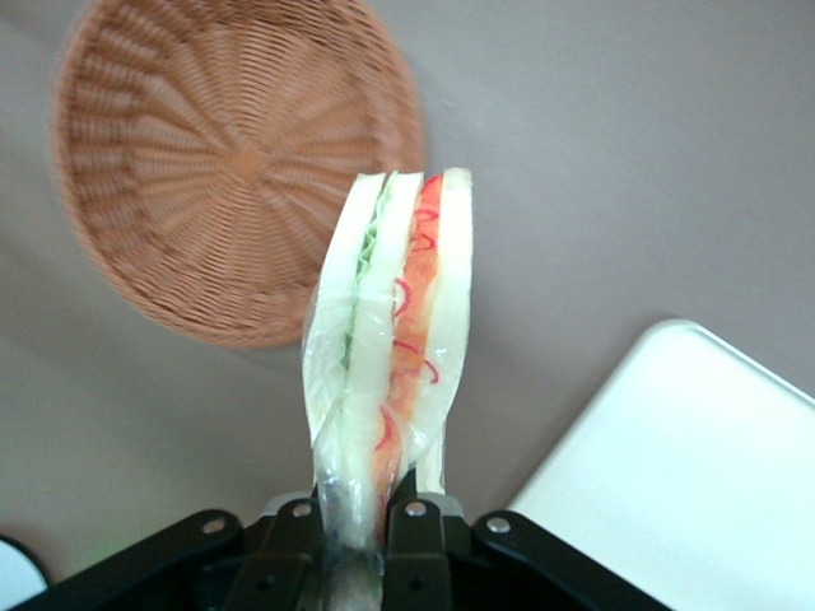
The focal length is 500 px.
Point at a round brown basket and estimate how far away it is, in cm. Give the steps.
Pixel: (219, 124)
Edges: (59, 173), (357, 173)
Size in pixels = 357 - 59 = 298 px
True size: about 23.6 cm
Distance from the camera = focal length * true size / size in pixels = 500 * 23.6 / 298 = 39.6 cm
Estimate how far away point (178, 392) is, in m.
0.480
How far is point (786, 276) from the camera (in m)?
0.401
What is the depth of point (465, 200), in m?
0.184
